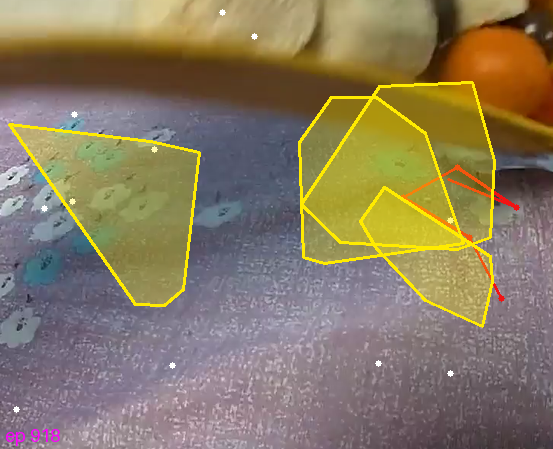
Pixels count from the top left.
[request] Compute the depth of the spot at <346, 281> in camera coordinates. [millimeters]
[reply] 144 mm
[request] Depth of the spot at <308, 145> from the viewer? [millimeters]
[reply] 202 mm
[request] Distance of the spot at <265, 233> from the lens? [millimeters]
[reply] 167 mm
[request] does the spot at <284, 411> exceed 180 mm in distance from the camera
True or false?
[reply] False
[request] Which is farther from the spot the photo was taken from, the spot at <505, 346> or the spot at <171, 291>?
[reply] The spot at <171, 291>
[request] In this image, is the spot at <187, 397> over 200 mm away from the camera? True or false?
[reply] False
